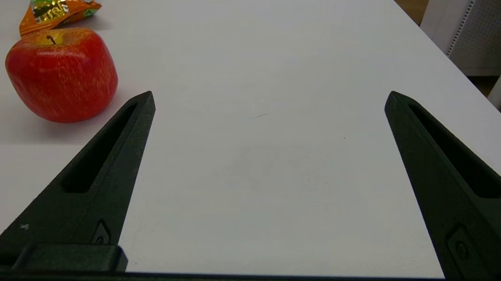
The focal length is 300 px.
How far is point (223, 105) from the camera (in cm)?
27.2
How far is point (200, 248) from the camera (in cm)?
16.7
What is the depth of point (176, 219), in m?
0.182
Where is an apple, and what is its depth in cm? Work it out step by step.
Location: (59, 66)
Endpoints: (49, 30), (75, 121)
Size in the image = √((75 − 49)² + (121 − 30)²) = 95 px
Physical size ≈ 7.4 cm
Depth = focal length × physical size ÷ size in the image = 300 × 7.4 ÷ 95 = 23.4 cm
